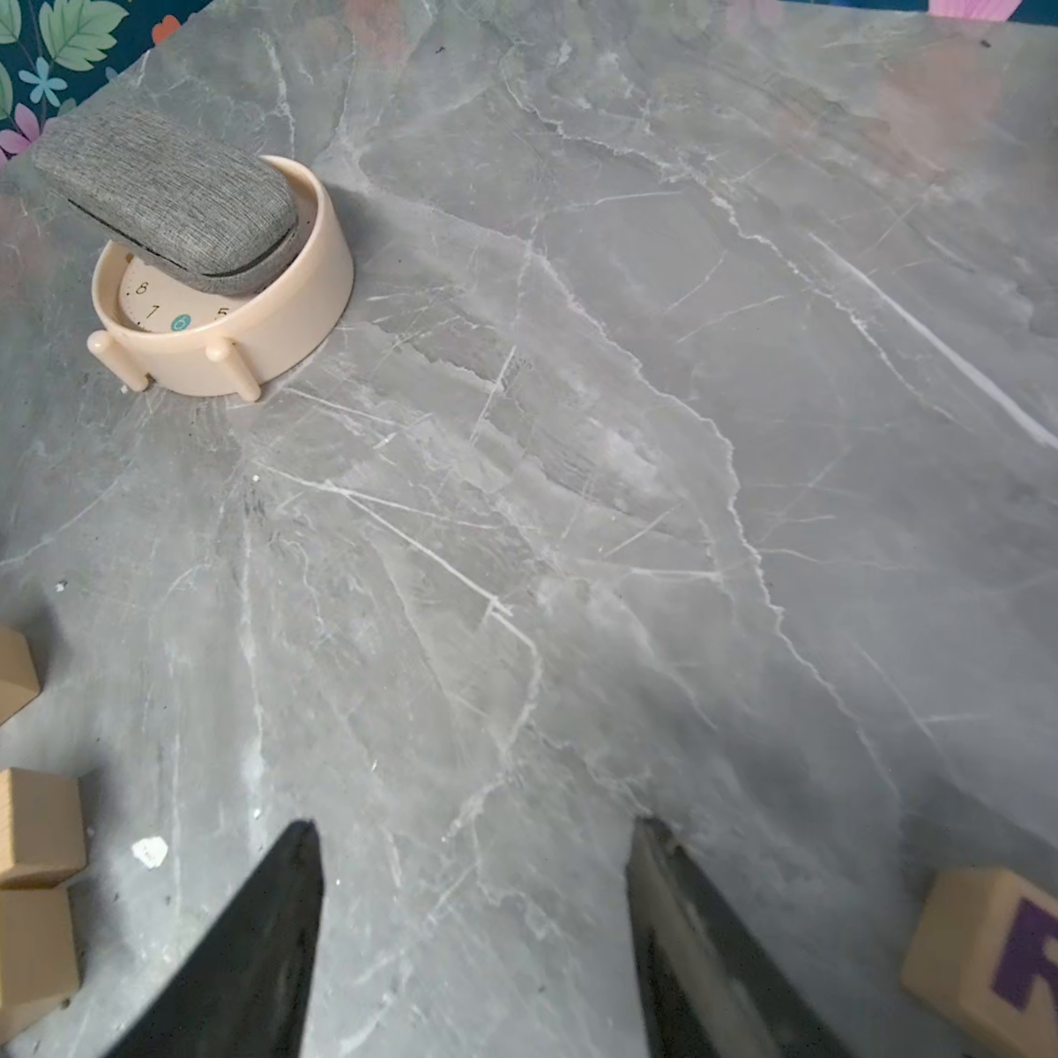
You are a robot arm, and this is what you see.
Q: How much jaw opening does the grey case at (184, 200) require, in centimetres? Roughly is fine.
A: 6 centimetres
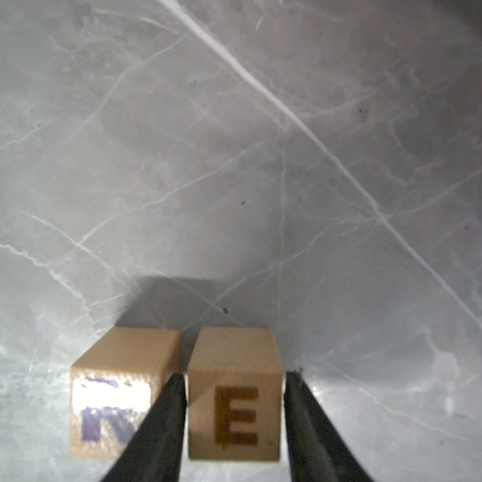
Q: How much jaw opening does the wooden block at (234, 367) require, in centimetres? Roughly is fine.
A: 3 centimetres
